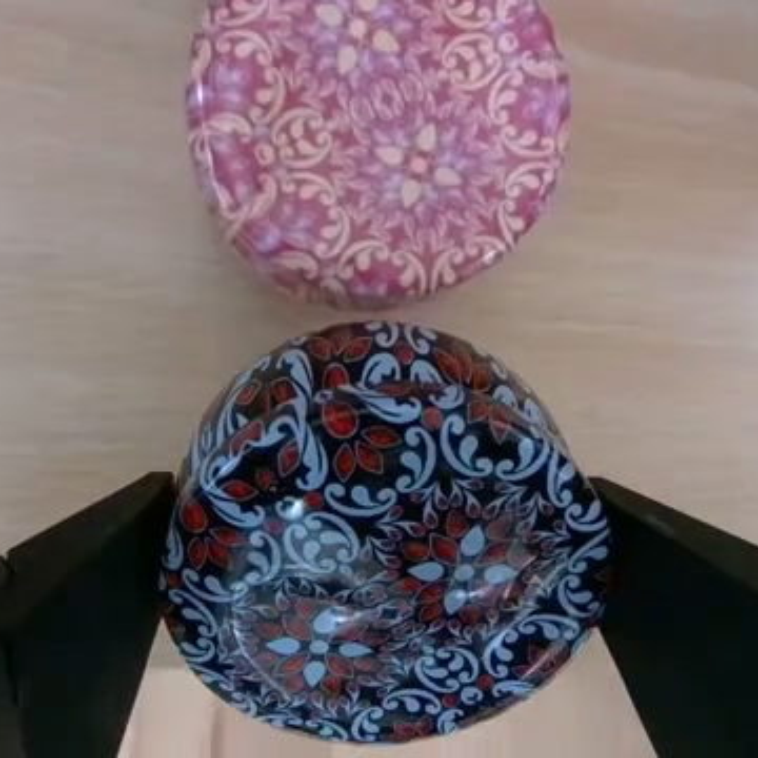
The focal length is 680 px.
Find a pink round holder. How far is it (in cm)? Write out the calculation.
Location: (380, 106)
Edges: (192, 154), (561, 154)
Size in the image = 561 - 192 = 369 px
Physical size ≈ 5.8 cm
Distance = focal length * physical size / size in the image = 680 * 5.8 / 369 = 10.7 cm
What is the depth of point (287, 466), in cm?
8.1
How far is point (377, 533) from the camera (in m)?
0.084
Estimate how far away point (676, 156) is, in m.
0.152
